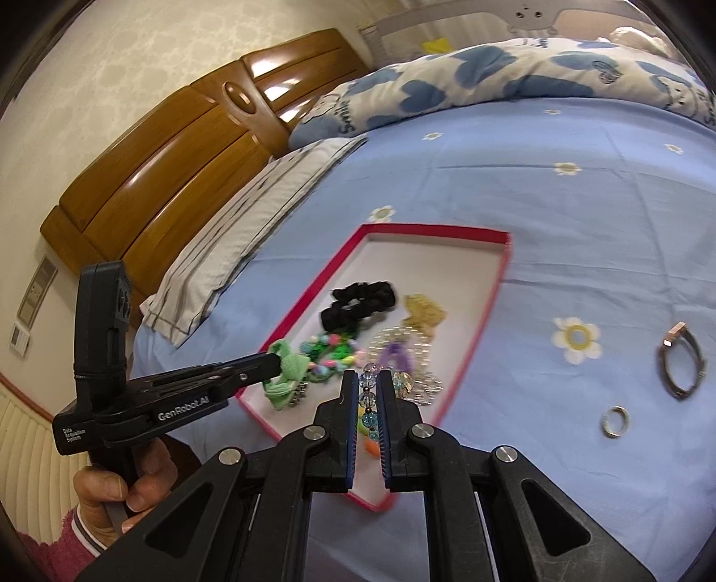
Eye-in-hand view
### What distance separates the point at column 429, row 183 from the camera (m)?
approximately 0.426 m

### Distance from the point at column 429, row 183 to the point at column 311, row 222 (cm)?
approximately 24.4 cm

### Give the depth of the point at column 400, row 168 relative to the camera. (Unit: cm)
approximately 50.8 cm

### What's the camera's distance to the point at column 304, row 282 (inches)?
approximately 15.9 in

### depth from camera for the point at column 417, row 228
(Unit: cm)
approximately 33.6 cm

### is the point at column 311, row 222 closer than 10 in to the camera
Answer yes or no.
no

